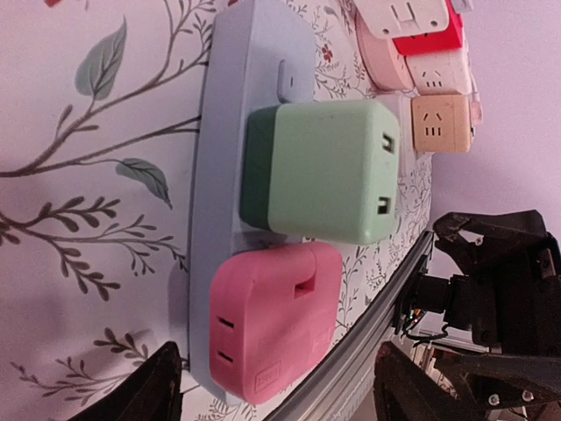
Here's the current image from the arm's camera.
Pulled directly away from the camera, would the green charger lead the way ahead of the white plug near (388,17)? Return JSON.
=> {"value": "no"}
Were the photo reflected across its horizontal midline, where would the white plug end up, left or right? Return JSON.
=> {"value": "right"}
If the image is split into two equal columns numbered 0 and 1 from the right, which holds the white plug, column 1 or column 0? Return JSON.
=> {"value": "column 0"}
